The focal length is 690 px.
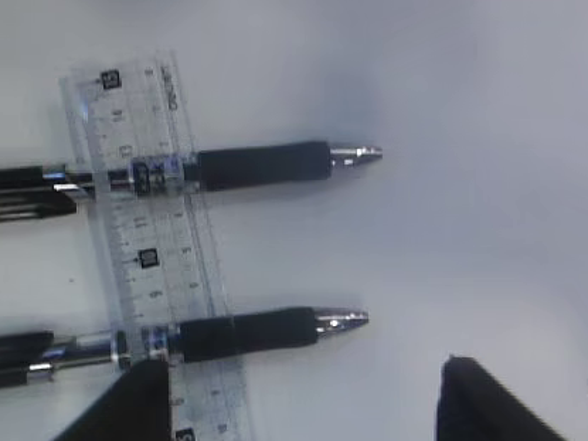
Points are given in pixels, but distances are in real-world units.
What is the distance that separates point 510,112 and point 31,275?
0.493 ft

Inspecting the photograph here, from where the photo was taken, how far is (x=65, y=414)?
0.20 meters

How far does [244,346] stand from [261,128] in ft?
0.21

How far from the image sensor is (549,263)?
0.21 m

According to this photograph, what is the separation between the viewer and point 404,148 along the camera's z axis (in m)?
0.21

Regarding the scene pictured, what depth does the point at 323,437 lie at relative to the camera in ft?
0.68

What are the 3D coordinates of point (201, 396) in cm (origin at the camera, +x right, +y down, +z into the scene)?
(-2.6, 5.0, 20.0)

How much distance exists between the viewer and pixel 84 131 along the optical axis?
0.20m

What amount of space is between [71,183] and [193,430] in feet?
0.26

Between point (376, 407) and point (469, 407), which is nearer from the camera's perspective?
point (469, 407)

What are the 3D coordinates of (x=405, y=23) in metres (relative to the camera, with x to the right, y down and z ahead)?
(0.034, -0.060, 0.213)

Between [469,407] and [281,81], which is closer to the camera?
[469,407]

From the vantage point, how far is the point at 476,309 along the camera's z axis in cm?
21.2

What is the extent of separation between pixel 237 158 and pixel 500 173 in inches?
3.18

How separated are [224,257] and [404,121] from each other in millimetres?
68

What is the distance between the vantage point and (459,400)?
0.10 meters

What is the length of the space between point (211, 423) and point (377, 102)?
0.11 meters

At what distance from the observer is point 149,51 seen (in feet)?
0.67

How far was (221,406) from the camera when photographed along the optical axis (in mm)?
201

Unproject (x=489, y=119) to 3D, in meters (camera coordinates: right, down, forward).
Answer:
(0.060, -0.031, 0.214)
